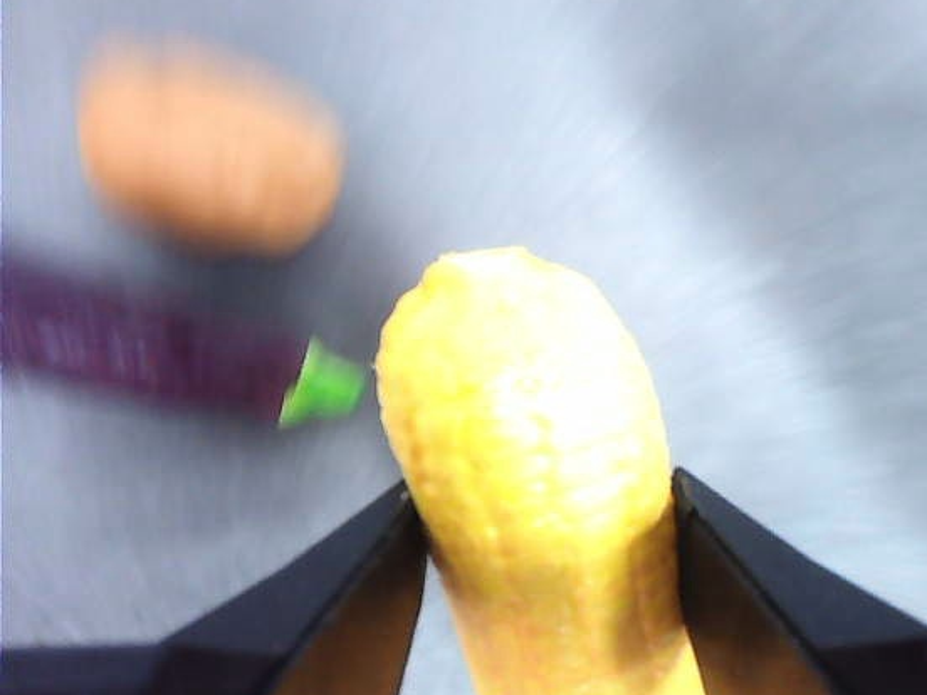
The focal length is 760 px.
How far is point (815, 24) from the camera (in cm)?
48.1
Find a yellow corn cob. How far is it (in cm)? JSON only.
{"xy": [521, 410], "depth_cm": 12.9}
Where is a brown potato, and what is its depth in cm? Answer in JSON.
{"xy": [207, 150], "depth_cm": 27.3}
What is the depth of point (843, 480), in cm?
36.4
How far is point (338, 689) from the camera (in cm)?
11.8
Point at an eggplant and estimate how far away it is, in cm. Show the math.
Position in the image: (76, 329)
Edges: (161, 403), (187, 309)
Apparent size = √((187 − 161)² + (403 − 309)²) = 98 px
True size ≈ 3.4 cm
Distance from the camera = focal length × true size / apparent size = 760 × 3.4 / 98 = 26.4 cm
